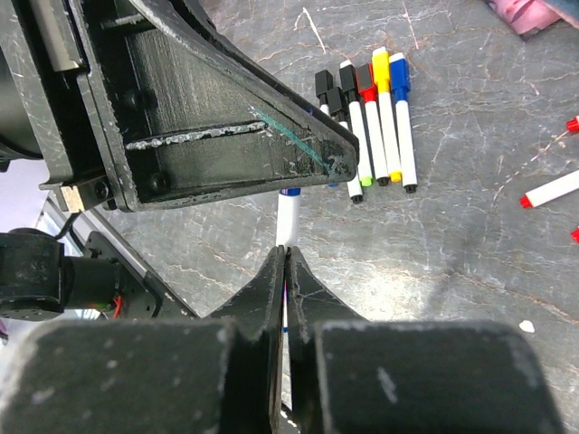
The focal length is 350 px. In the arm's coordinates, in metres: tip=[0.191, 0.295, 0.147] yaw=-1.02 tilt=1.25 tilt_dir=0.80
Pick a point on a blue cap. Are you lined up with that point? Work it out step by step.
Blue cap: at (399, 67)
Going straight down, the gripper lands at: (393, 283)
Error right in the image ~ 0.024 m
Error up in the image ~ 0.162 m
Image right, in the arm's axes = (cos(yaw), sin(yaw)) = (cos(-1.02), sin(-1.02)) = (0.523, -0.852)
Image up, in the arm's axes = (-sin(yaw), cos(yaw)) = (0.852, 0.523)
Move = error right * image right + error up * image up = 0.024 * (0.523, -0.852) + 0.162 * (0.852, 0.523) = (0.151, 0.064) m
Target = tip + move = (0.191, 0.295) + (0.151, 0.064) = (0.342, 0.359) m
Distance to move = sqrt(0.151**2 + 0.064**2) = 0.164 m
Lined up (within 0.02 m)? 0.164 >= 0.02, so no
